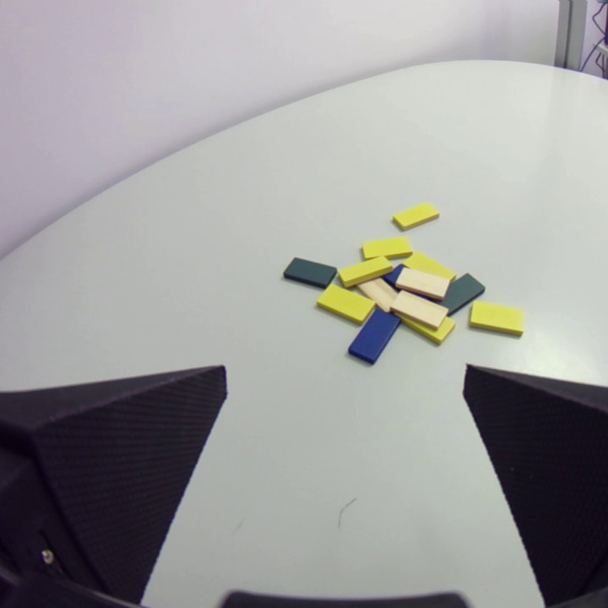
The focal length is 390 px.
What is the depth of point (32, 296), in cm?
35.9
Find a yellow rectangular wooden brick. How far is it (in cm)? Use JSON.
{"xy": [338, 301], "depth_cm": 30.0}
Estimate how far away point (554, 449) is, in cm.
6.4
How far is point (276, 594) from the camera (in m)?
0.158
